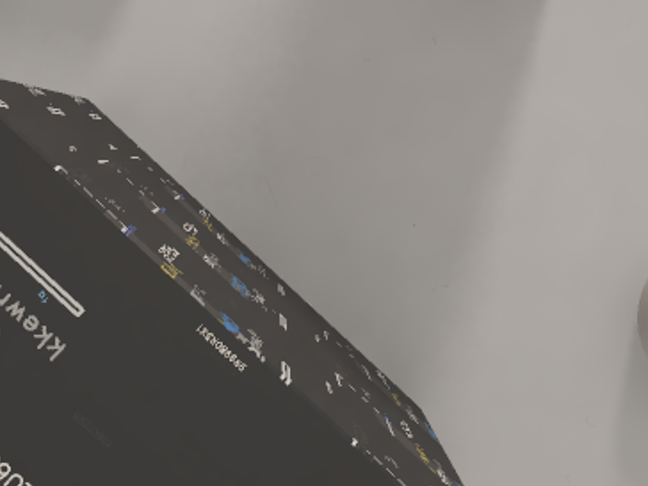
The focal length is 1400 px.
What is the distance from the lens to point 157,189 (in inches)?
15.45

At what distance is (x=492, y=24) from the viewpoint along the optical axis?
47.3 cm

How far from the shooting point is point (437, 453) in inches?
15.39

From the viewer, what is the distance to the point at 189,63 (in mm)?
470

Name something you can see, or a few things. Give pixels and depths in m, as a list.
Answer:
- box (137, 390): 0.273 m
